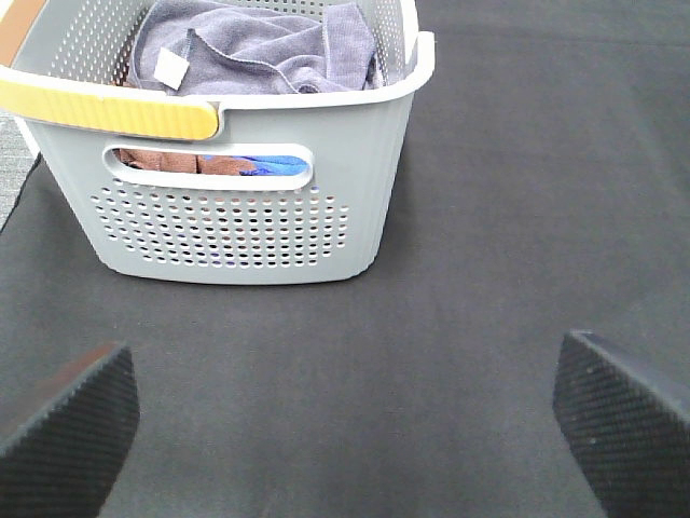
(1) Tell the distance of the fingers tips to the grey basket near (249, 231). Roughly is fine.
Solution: Estimated at 25 cm.
